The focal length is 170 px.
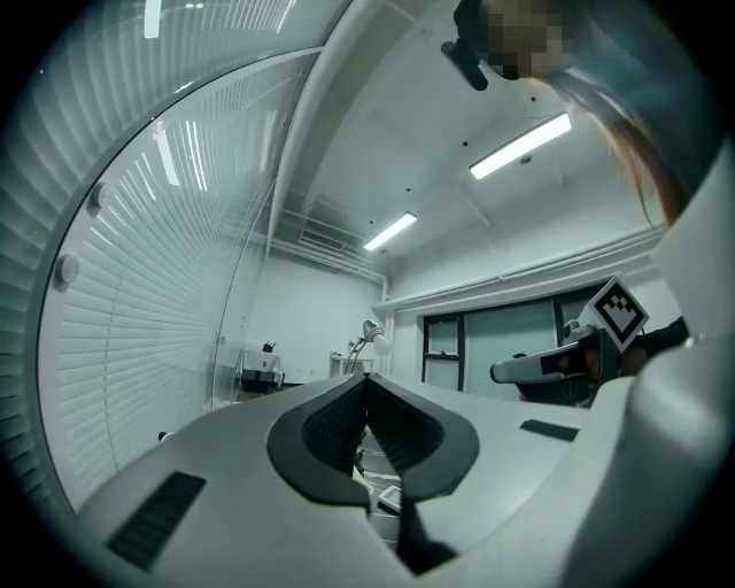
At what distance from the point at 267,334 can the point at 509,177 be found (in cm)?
489.9

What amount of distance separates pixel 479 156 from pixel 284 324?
4304 mm

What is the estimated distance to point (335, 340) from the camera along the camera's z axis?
12.497ft

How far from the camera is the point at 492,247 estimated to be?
2.560m

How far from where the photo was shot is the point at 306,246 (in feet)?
11.109

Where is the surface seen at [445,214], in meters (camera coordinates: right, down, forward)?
(1.451, -1.399, 2.862)

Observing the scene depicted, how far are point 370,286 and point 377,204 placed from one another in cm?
220.4

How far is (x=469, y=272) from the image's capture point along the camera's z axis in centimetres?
285.9

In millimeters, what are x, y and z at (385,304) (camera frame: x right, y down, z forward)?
(455, 332, 3972)

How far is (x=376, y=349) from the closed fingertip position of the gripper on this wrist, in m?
0.366

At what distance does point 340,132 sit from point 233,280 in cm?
212.4

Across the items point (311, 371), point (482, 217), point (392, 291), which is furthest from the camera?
point (392, 291)

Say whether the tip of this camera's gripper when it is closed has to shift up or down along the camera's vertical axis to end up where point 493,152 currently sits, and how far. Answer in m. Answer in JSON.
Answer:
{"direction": "up", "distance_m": 1.456}

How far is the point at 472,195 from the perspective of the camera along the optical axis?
7.715ft

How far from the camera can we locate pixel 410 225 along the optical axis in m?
3.276

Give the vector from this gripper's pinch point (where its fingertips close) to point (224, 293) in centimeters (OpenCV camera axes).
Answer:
(-87.7, -3.6, 78.9)

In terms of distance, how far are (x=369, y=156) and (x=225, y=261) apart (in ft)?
7.354

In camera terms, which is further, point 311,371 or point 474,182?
point 311,371

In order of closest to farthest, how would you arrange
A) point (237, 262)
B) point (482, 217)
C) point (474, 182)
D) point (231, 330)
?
point (237, 262) → point (231, 330) → point (474, 182) → point (482, 217)

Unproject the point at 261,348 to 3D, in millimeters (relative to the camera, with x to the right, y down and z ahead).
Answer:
(-1979, 1104, 2918)

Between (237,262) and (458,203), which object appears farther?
(458,203)

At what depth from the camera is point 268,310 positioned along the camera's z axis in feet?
10.260

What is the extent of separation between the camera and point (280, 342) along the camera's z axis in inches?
124.28

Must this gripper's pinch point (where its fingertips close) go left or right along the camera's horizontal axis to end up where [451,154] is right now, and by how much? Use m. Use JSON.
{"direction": "right", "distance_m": 1.142}

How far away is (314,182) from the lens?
8.144 feet

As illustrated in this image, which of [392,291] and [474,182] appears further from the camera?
[392,291]

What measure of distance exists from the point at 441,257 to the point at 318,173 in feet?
9.179
